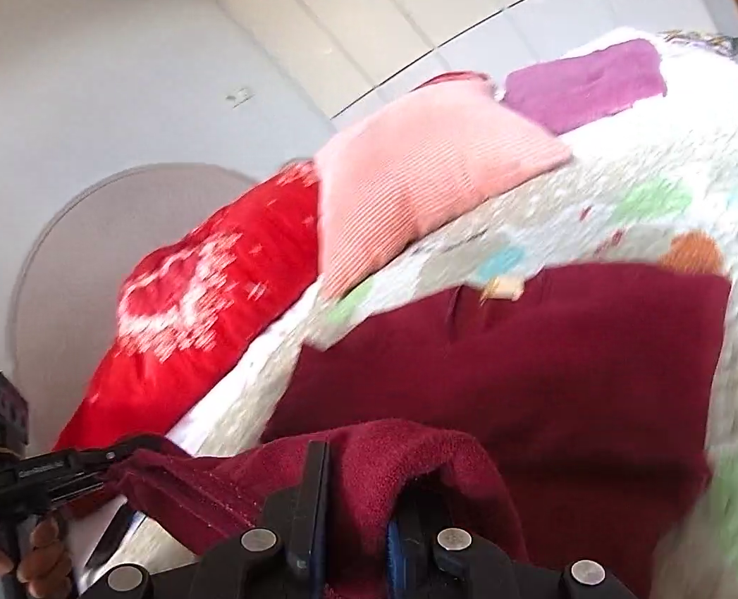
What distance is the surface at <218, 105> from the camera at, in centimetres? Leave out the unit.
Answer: 198.9
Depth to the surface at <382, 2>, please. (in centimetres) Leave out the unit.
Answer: 177.2
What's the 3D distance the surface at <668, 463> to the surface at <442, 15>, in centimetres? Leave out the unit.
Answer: 209.5
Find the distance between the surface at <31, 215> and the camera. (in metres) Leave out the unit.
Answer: 1.307
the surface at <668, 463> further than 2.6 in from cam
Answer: yes
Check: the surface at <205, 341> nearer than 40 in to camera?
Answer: yes
